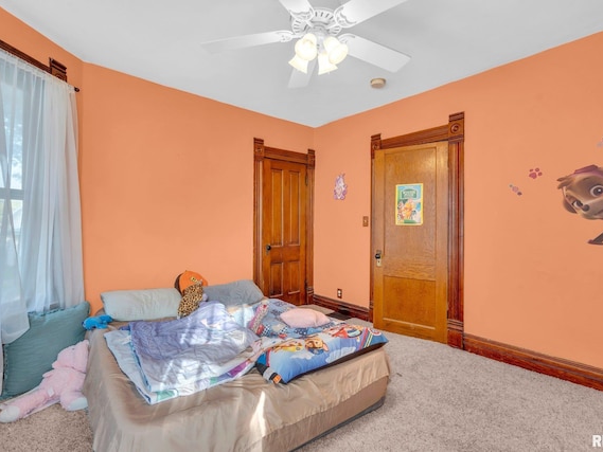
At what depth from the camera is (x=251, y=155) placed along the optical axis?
4.09m

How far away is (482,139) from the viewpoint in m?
3.05

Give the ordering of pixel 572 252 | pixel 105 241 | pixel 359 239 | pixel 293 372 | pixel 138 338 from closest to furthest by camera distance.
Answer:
pixel 293 372 < pixel 138 338 < pixel 572 252 < pixel 105 241 < pixel 359 239

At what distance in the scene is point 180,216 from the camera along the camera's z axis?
347cm

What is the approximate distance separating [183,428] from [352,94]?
11.3 ft

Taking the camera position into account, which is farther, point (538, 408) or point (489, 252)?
point (489, 252)

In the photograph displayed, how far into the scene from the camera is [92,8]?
217 cm

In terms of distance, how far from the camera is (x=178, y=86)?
3.36 meters

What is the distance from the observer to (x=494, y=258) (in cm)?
297

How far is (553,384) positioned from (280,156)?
12.4 ft

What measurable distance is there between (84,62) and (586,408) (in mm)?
4922

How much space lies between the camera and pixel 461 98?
319 cm

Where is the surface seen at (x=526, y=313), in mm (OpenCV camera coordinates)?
(2013, 788, 2757)

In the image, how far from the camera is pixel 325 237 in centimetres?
461

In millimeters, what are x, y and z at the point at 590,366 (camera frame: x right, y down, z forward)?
(2272, 1107, 2413)

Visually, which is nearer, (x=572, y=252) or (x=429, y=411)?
(x=429, y=411)

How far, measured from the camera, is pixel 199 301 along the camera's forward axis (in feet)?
9.63

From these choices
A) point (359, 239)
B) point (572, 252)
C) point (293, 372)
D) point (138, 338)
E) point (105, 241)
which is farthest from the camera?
point (359, 239)

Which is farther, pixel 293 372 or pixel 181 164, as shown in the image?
pixel 181 164

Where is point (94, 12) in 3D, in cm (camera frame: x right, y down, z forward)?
(-146, -151, 220)

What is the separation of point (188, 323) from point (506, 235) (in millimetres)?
2914

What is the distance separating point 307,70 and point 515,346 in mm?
2974

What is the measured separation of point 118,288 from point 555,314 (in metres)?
3.97
